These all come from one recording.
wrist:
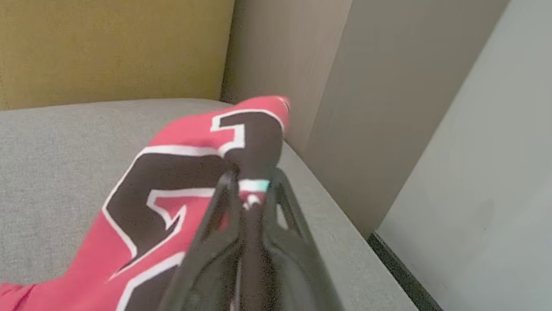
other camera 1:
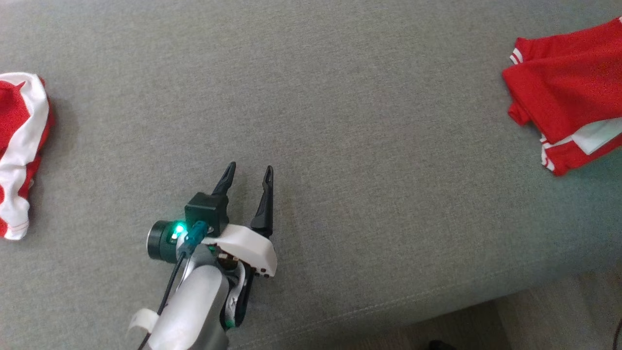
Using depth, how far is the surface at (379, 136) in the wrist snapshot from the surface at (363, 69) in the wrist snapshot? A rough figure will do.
Around 102 mm.
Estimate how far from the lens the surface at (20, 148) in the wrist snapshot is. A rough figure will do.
Looks like 303 mm.
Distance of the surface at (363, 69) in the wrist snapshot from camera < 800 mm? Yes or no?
Yes
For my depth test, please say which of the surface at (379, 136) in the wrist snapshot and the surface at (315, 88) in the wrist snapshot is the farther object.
The surface at (379, 136) in the wrist snapshot is the more distant one.
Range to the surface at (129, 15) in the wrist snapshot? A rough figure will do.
Roughly 409 mm.
